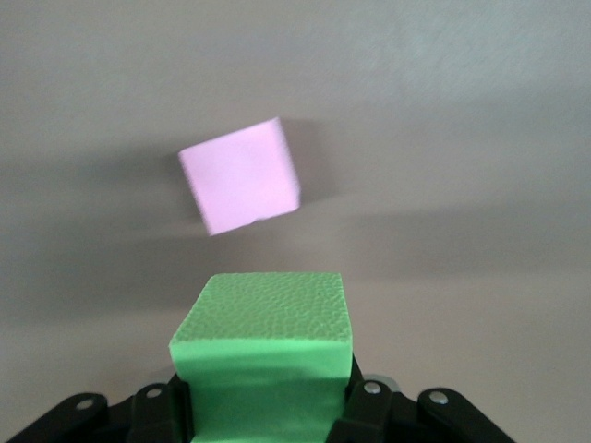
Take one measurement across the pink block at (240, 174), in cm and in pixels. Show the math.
Real size ≈ 5.8 cm
Opposite edges: (227, 133), (256, 220)
Size in pixels = √((256 − 227)² + (220 − 133)²) = 92 px
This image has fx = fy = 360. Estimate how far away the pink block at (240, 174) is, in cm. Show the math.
Distance from the camera = focal length × real size ÷ size in pixels = 360 × 5.8 ÷ 92 = 22.7 cm
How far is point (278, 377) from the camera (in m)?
0.115
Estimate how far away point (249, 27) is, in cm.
25.5
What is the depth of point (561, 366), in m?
0.344
